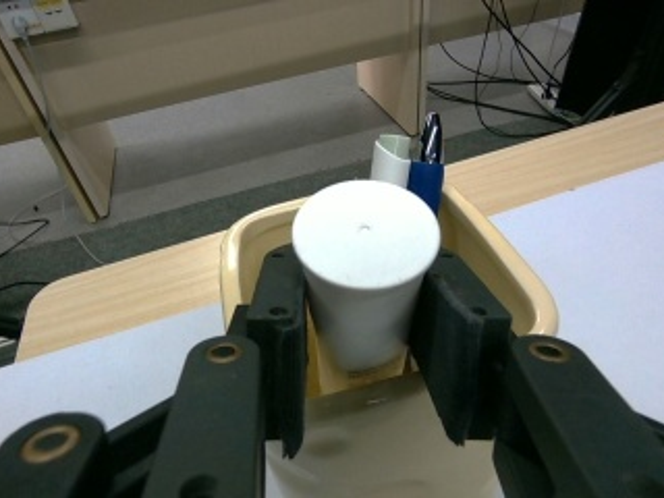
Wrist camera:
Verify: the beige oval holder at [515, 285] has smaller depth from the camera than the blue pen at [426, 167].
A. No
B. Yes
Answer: B
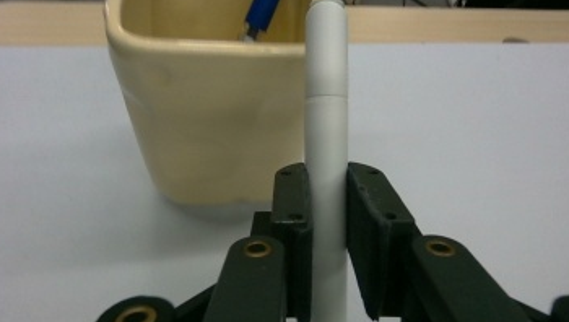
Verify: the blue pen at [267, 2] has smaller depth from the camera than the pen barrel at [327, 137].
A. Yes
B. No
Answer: B
